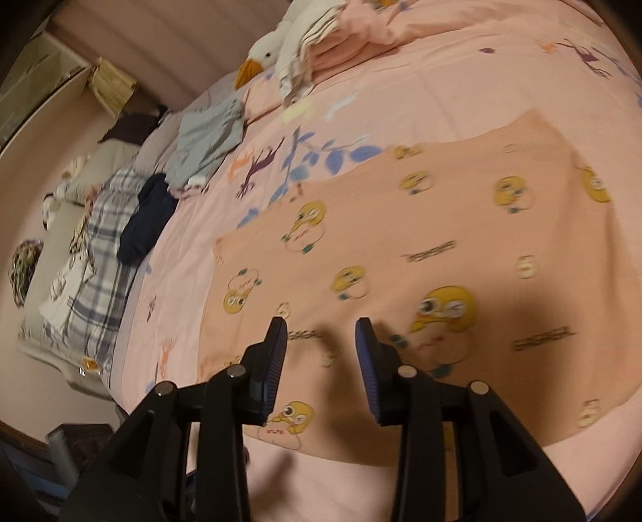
Where in the image do you see the peach garment, and how far from the camera (in cm)? (Use 'missing' if it's out of view.) (421, 257), 13.9cm
Check: the grey folded garment at pixel (209, 140) nearer than 40cm to camera? (Use 'missing' if it's out of view.) Nope.
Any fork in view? Nope.
Camera-to-pink bedsheet at pixel (441, 80) range in cm? Number only. (Use 'missing' if it's out of view.) 22.2
Please report the distance between the lens and the spot at (341, 361). (in cm) Number only. 14.1
